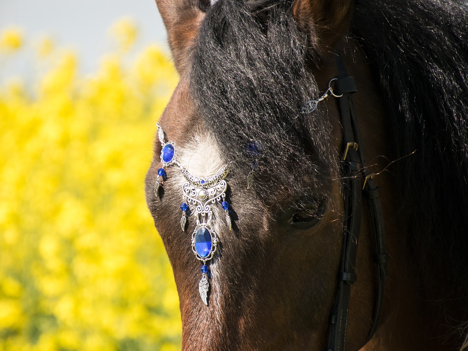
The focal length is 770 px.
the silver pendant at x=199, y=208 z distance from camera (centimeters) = 83
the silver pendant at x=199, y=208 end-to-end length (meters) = 0.20
